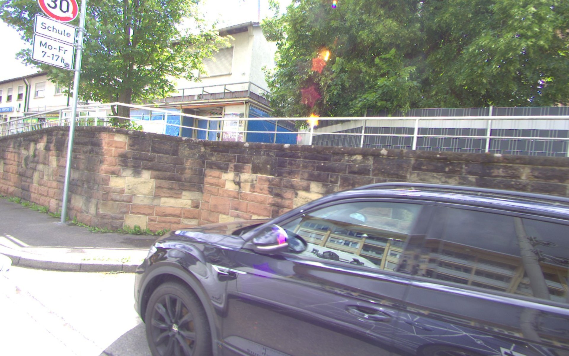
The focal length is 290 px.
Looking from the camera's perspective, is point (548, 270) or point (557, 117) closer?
point (548, 270)

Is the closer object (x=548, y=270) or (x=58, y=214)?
(x=548, y=270)

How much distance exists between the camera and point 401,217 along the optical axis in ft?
5.31

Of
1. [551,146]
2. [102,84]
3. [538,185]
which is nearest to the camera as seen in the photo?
[538,185]

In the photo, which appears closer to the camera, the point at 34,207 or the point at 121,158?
the point at 121,158

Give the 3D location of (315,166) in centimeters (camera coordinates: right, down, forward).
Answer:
(46, -29, 453)

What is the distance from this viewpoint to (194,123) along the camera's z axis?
16.4 metres

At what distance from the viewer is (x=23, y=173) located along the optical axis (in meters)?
7.03

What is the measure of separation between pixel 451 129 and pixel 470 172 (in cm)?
302

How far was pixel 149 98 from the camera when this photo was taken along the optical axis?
447 inches

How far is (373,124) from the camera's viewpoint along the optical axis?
688 cm

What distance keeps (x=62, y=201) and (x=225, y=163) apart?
11.8 feet

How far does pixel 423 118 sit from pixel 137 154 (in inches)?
190

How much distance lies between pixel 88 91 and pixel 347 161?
9.43 metres

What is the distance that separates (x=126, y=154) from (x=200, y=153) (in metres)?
1.31

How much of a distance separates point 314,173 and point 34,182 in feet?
22.0

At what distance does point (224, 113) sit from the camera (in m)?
14.2

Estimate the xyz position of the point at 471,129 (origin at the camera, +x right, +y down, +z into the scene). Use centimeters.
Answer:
(375, -110, 591)

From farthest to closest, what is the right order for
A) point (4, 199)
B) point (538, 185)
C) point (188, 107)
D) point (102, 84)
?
point (188, 107)
point (102, 84)
point (4, 199)
point (538, 185)

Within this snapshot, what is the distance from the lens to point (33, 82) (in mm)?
27563

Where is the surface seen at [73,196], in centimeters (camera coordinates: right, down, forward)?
(-421, 21, 580)

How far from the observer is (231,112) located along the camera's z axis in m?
14.0

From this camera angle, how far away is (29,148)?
6.98 meters
